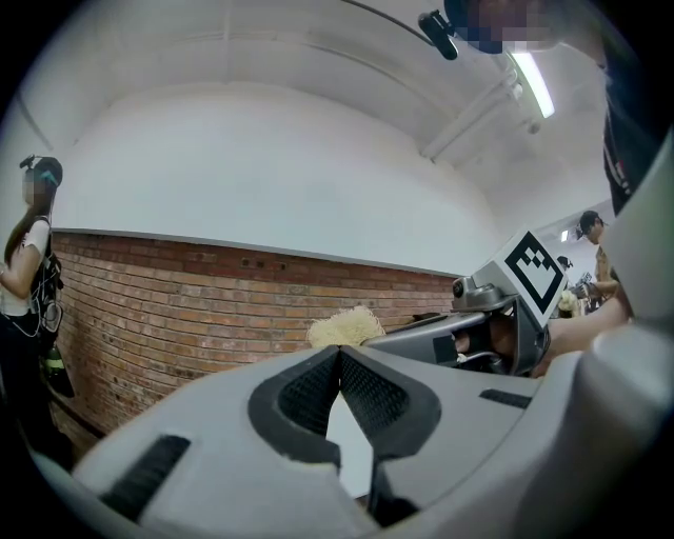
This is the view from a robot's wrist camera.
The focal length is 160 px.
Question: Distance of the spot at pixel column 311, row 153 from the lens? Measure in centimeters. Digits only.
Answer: 89

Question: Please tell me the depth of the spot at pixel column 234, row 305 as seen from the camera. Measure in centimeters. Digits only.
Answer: 68

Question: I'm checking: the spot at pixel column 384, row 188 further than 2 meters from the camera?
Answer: no

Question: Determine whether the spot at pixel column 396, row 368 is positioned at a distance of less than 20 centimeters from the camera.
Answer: yes

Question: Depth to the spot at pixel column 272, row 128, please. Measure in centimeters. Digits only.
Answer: 82

